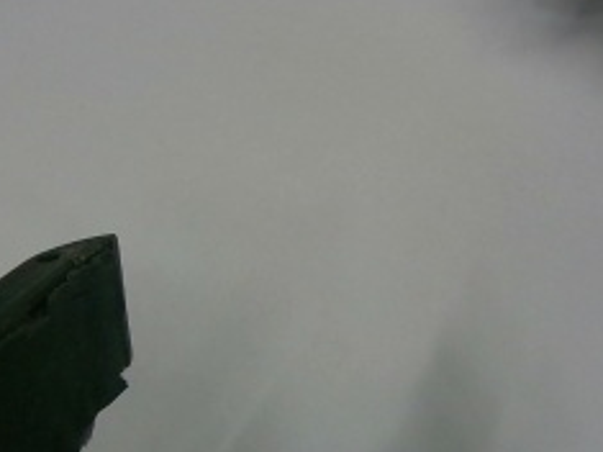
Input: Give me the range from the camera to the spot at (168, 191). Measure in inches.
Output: Approximately 6.9 inches.
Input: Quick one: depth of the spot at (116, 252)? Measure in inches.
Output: Approximately 3.6 inches.
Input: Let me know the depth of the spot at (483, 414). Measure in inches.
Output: Approximately 5.6 inches.
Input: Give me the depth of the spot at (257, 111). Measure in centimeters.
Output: Approximately 20.9 centimeters.
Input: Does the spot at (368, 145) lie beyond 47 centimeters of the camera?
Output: No.
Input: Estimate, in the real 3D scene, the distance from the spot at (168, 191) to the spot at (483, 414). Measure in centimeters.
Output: Approximately 11.3 centimeters.
